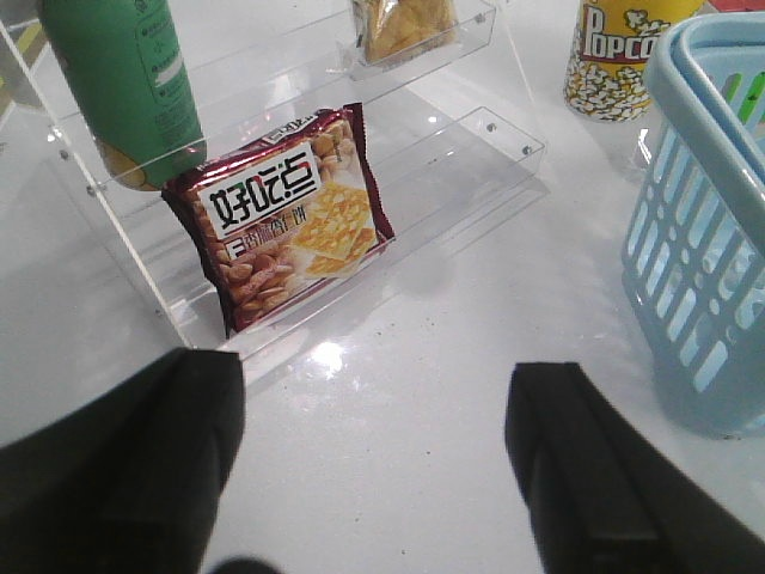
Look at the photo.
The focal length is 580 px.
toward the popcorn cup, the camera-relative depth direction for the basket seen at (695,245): farther
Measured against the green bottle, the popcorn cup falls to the right in the image.
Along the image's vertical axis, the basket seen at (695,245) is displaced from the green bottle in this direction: down.
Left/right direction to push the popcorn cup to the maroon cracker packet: left.
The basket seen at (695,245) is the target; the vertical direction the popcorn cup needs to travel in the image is down.
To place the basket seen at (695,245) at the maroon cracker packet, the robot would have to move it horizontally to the left in the image.
